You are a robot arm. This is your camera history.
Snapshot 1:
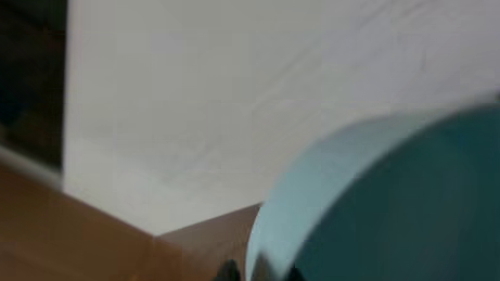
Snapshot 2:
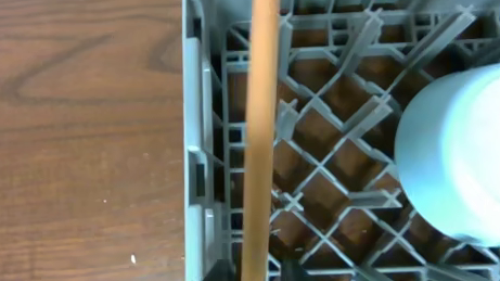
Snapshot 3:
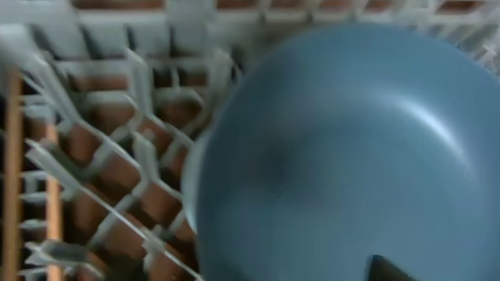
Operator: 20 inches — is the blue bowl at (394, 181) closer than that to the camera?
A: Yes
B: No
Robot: A
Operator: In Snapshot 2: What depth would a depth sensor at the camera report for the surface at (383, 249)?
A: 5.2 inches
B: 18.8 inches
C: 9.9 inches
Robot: C
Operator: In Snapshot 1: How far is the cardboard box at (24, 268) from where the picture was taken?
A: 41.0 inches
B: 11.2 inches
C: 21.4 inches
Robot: A
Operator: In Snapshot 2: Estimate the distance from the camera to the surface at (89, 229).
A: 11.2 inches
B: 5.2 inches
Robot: A
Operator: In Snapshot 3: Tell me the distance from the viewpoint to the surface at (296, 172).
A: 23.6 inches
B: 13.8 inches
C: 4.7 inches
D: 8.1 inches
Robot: D
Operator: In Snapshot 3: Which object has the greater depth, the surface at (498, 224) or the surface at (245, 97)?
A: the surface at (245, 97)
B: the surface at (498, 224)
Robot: B
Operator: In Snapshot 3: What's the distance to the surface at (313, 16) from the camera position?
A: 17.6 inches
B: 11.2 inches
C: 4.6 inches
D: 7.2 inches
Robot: B
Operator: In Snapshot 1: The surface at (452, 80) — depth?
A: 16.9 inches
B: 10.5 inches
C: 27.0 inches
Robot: B
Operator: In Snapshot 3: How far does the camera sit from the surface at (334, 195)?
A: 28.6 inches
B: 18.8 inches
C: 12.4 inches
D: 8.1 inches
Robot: D
